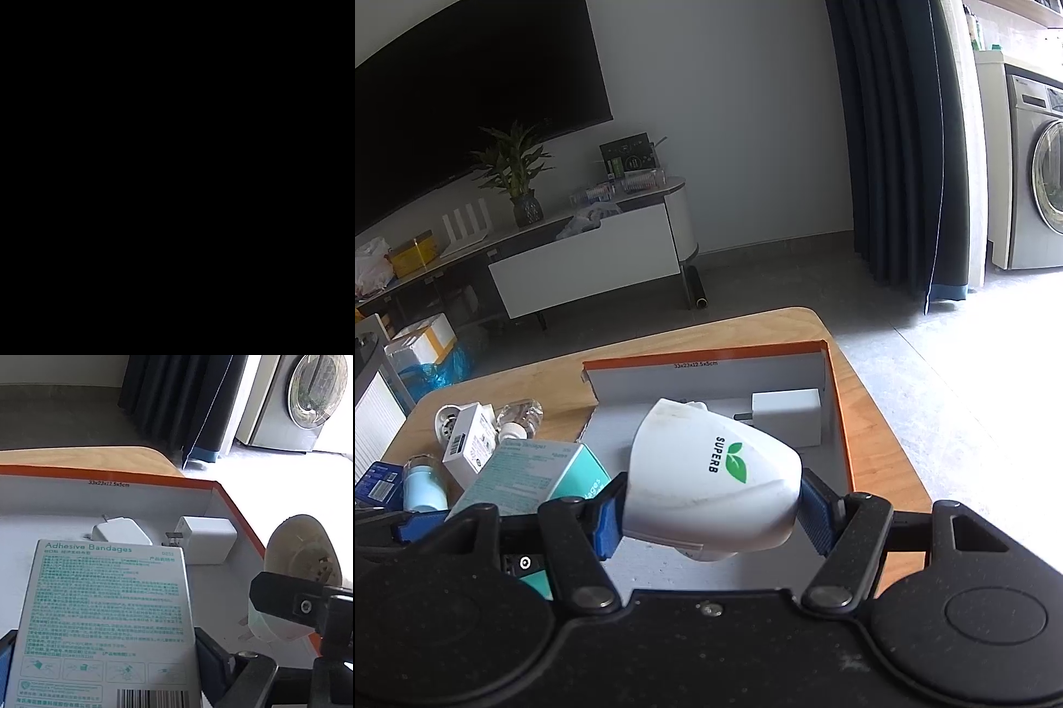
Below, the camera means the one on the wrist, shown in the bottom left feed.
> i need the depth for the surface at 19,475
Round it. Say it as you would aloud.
thirty centimetres
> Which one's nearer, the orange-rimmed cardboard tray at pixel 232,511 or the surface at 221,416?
the orange-rimmed cardboard tray at pixel 232,511
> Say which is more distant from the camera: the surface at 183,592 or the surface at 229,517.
the surface at 229,517
